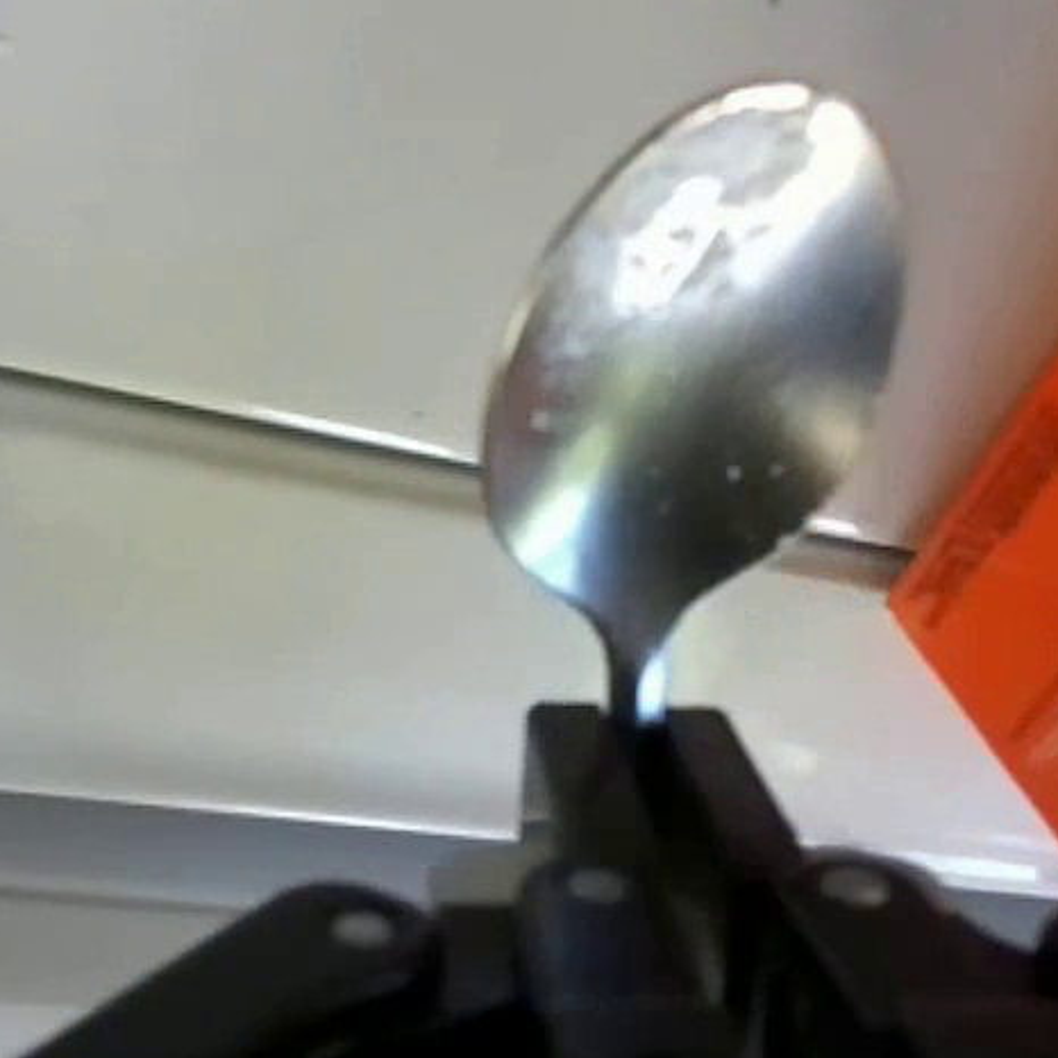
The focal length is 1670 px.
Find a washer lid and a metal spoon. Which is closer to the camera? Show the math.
Washer lid: pixel (132, 103), depth: about 24.6 cm
Metal spoon: pixel (686, 387), depth: about 15.0 cm
Depths: 15.0 < 24.6
Answer: metal spoon
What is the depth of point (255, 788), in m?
0.34
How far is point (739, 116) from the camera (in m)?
0.14
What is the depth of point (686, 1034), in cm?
10.2
